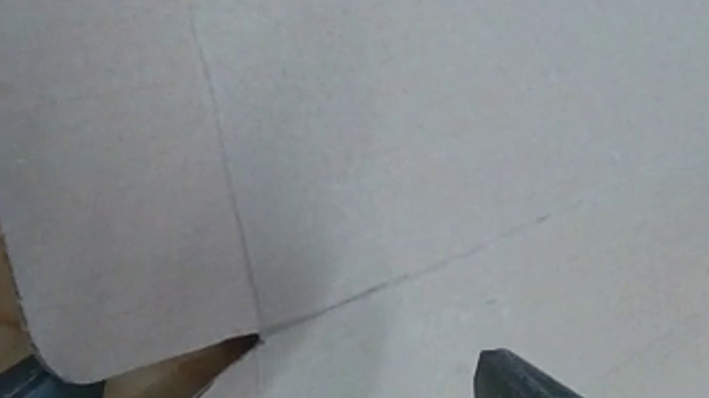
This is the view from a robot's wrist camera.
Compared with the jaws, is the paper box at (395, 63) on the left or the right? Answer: right
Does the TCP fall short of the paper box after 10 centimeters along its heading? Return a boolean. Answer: false
